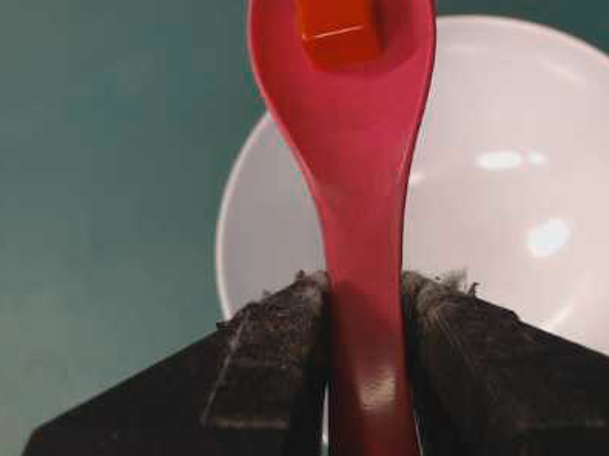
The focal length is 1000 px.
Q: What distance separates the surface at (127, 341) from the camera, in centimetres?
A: Around 40.7 centimetres.
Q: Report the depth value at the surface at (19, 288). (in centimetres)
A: Depth: 42.9 centimetres.
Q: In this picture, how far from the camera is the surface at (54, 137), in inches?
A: 17.9 inches.
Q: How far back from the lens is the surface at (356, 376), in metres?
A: It's 0.149 metres away.
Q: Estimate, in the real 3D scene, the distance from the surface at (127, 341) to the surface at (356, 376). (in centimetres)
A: They're about 27.1 centimetres apart.
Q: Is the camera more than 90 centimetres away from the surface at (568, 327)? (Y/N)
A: N.
